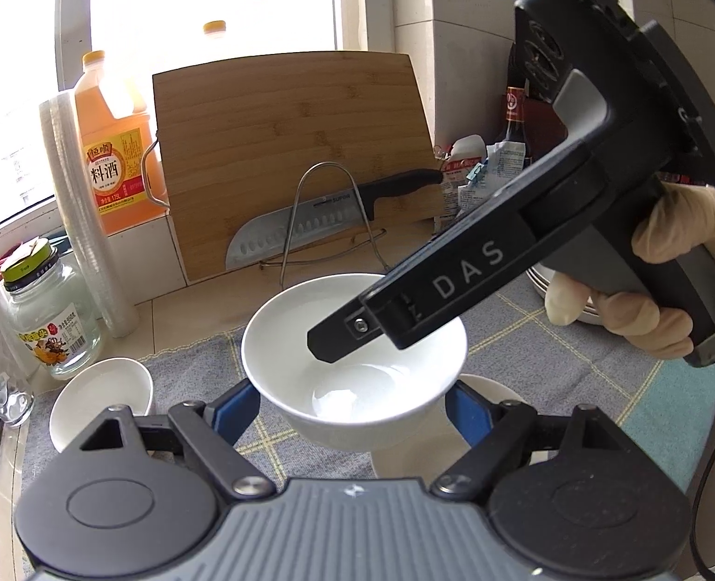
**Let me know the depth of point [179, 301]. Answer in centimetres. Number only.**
41.3

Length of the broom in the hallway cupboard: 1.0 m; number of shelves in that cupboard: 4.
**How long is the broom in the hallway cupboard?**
1.0 m

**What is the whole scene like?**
It is a bright kitchen counter beside a window, covered partly by a grey cloth with yellow lines. A wooden board leans at the back, with an orange bottle and a glass jar to its left and a dark bottle to its right. In front, white dishes sit near a dark gripper and a gloved hand comes in from the right.

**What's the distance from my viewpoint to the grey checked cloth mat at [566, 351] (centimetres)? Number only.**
30.6

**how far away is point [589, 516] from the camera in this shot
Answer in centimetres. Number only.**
3.9

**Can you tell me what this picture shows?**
It shows a kitchen counter where a white bowl sits between the blue-padded jaws of a gripper, while a gloved hand holds a black device over it.

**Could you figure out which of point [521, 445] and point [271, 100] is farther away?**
point [271, 100]

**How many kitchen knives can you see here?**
One

